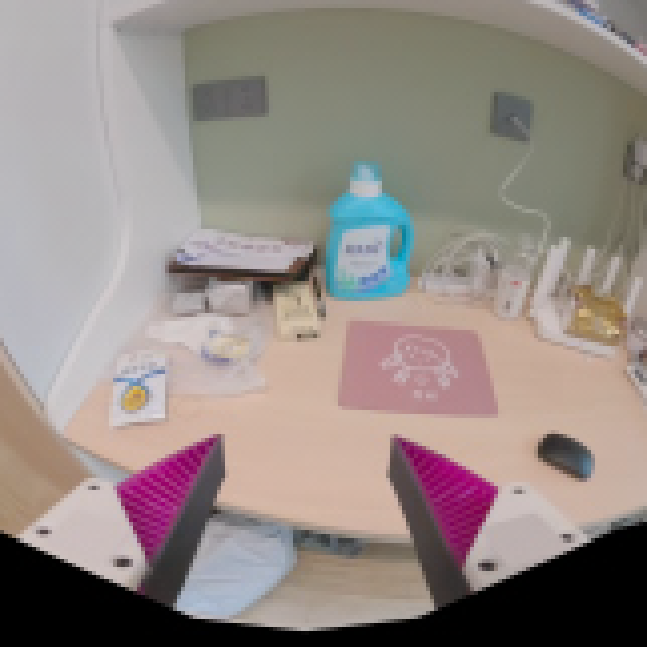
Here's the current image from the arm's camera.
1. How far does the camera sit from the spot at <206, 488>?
Approximately 12.3 centimetres.
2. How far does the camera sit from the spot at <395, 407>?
Approximately 51.8 centimetres.
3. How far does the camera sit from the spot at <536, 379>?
Approximately 55.0 centimetres.
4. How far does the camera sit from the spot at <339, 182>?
Approximately 71.7 centimetres.
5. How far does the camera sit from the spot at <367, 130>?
Approximately 63.5 centimetres.
